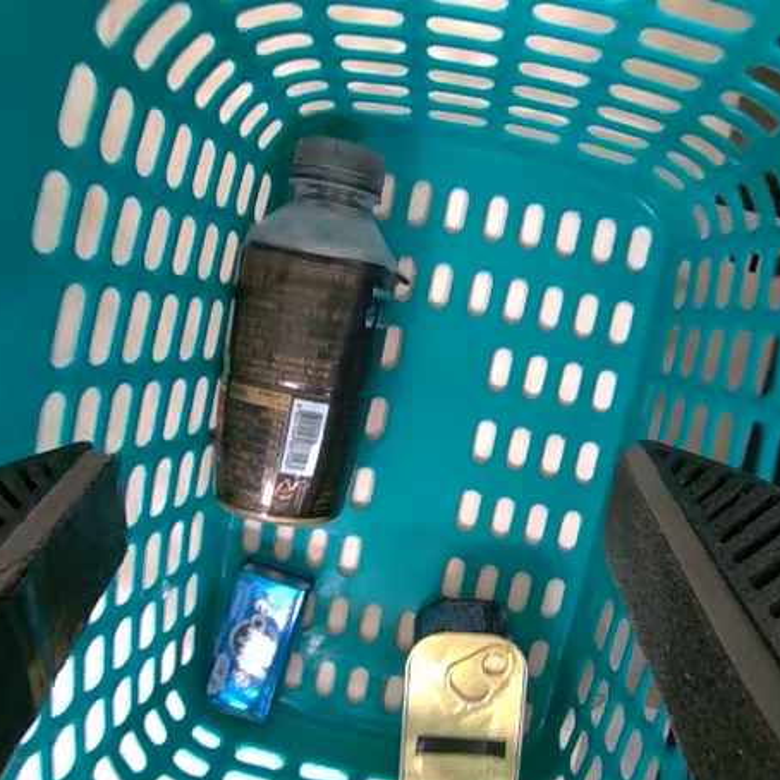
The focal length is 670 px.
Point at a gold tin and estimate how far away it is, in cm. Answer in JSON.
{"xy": [464, 712], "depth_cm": 31.2}
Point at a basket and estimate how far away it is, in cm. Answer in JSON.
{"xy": [550, 344], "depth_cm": 33.7}
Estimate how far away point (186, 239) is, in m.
0.254
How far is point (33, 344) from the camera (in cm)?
18.9
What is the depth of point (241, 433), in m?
0.284
